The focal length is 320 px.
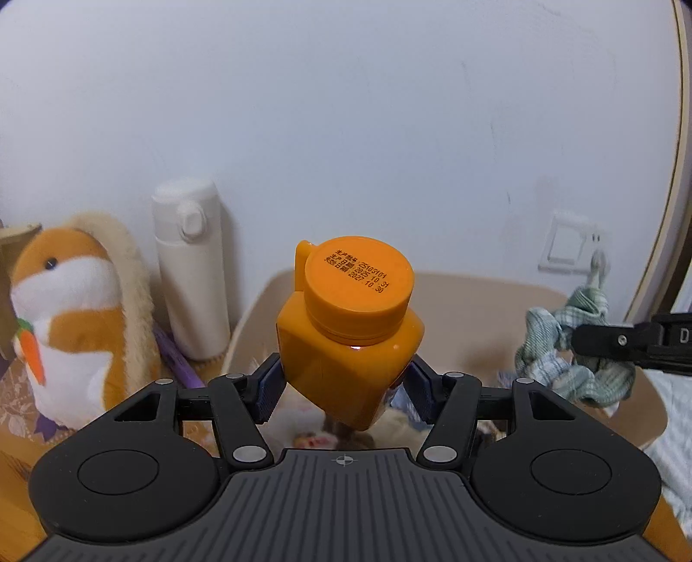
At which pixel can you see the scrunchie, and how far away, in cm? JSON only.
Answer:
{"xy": [562, 345], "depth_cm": 16.5}

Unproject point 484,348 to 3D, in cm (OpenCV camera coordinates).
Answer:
(14.6, 6.9, 31.3)

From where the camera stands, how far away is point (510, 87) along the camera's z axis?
0.285 metres

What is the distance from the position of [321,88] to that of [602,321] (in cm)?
29.8

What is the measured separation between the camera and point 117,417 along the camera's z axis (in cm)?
6.6

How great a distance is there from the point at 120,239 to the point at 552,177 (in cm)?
48.0

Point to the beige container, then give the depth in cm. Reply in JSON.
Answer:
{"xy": [476, 286], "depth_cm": 28.3}

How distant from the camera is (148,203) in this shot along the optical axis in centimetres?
28.7

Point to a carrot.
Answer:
[31,354]

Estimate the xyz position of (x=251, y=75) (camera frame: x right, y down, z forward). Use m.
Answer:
(-0.087, -0.195, 0.249)

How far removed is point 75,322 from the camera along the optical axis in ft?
0.535

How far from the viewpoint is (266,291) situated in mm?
229

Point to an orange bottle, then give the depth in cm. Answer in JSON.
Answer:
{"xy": [350, 332], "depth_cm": 9.7}

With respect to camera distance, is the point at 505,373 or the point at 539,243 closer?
the point at 505,373

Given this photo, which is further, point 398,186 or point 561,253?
point 561,253

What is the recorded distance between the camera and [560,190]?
360mm

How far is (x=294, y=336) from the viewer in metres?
0.110

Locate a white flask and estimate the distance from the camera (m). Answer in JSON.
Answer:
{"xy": [193, 273], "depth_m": 0.264}

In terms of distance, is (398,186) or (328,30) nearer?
(328,30)

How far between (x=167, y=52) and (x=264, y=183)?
0.178 metres

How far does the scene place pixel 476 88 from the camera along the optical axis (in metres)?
0.284

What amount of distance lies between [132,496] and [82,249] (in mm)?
218
